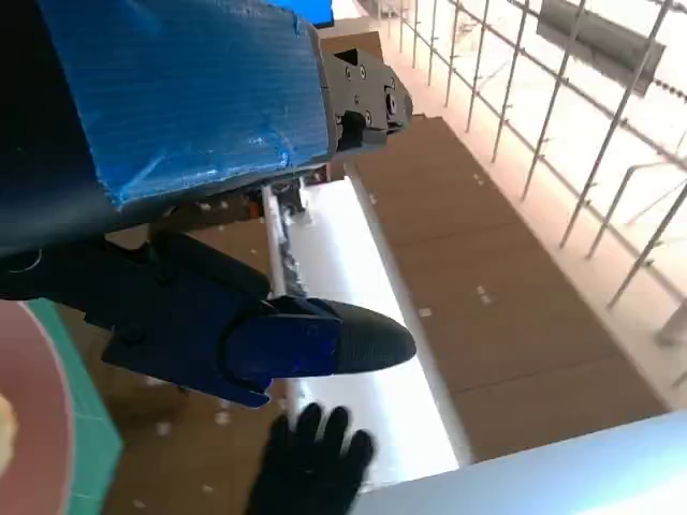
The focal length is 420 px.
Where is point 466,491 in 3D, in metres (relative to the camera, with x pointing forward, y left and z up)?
(0.733, -0.218, -0.407)

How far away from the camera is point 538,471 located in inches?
29.07

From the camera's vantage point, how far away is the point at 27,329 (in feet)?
1.012

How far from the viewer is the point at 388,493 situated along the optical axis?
753 millimetres

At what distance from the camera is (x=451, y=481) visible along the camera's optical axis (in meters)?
0.749

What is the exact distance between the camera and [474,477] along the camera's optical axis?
2.451ft

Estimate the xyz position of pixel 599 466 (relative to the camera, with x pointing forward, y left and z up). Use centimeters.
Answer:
(73.1, -45.2, -36.2)

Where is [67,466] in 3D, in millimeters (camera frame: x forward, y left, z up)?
(308, 203, -152)

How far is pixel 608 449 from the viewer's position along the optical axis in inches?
29.45

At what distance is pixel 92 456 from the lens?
491mm

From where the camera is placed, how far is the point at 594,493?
0.705m

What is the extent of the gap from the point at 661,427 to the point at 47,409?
946mm

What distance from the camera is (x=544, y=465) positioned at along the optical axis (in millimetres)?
744
